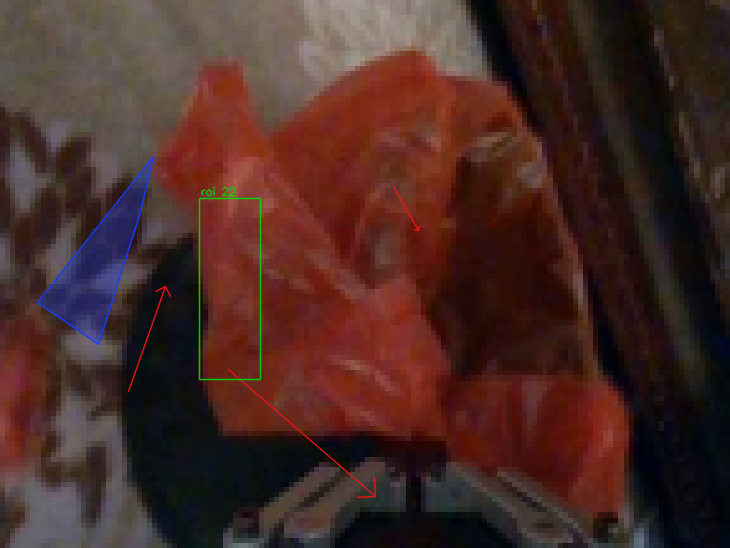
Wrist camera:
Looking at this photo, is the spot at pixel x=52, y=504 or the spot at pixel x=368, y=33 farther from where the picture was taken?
The spot at pixel x=368, y=33.
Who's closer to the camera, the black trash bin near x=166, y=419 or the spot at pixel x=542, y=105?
The black trash bin near x=166, y=419.
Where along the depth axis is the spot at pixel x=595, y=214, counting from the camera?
Approx. 86.1 cm.
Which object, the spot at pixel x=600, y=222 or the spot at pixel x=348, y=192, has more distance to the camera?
The spot at pixel x=600, y=222.
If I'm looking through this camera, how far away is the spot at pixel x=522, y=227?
Approx. 37.4 cm.
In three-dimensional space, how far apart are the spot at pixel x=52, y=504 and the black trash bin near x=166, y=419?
Approx. 8.2 cm.
